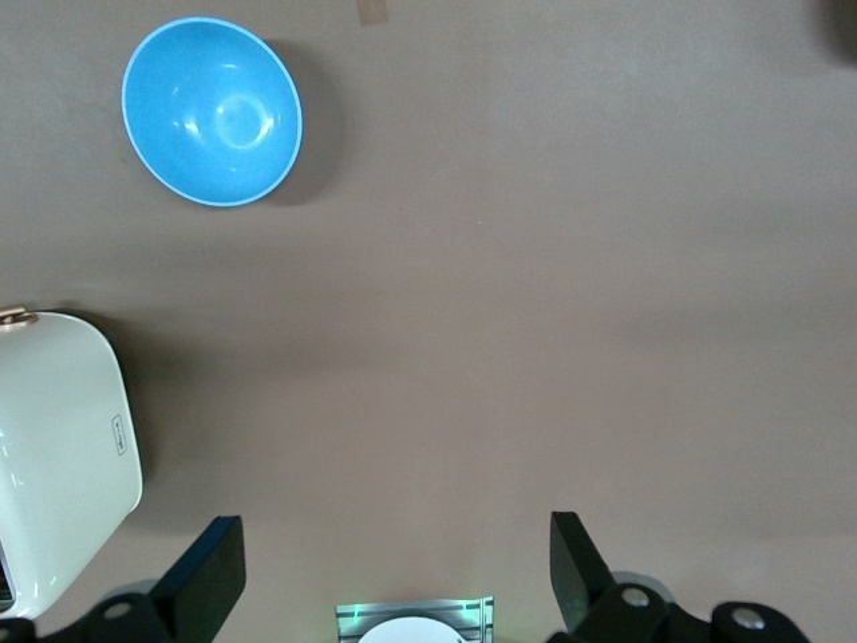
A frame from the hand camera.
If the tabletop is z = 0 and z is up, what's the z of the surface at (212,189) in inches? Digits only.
1.3

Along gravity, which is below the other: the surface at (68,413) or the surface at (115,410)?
surface at (115,410)

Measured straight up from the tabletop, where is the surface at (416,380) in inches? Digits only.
0.0

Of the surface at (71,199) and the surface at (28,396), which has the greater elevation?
surface at (28,396)

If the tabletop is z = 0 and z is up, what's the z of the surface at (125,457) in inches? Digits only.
1.5

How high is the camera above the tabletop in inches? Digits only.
19.3

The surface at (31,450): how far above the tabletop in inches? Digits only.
5.4

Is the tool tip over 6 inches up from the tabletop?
yes

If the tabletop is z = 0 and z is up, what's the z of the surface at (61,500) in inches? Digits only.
4.9

